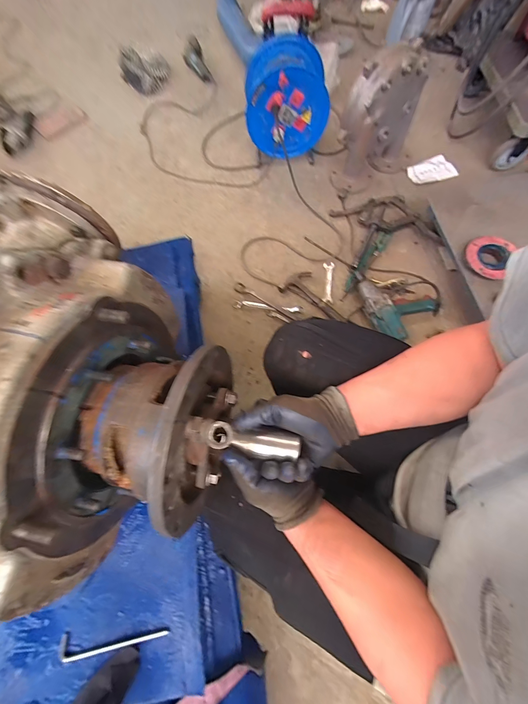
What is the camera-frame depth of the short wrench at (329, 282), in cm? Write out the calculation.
Opposite edges: (329, 262), (329, 303)
Actual span parallel to the image plane ≈ 15.1 cm
Span in pixels = 303 − 262 = 41 px
Focal length ≈ 280 px
Depth = focal length × actual span ÷ span in pixels = 280 × 15.1 ÷ 41 = 103.1 cm
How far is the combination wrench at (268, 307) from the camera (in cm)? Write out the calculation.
Opposite edges: (236, 303), (302, 309)
Actual span parallel to the image plane ≈ 23.1 cm
Span in pixels = √((302 − 236)² + (309 − 303)²) = 66 px
Depth = focal length × actual span ÷ span in pixels = 280 × 23.1 ÷ 66 = 98.0 cm
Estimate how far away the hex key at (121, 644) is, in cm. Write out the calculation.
Opposite edges: (60, 640), (168, 634)
Actual span parallel to the image plane ≈ 19.1 cm
Span in pixels = √((168 − 60)² + (640 − 634)²) = 108 px
Depth = focal length × actual span ÷ span in pixels = 280 × 19.1 ÷ 108 = 49.5 cm
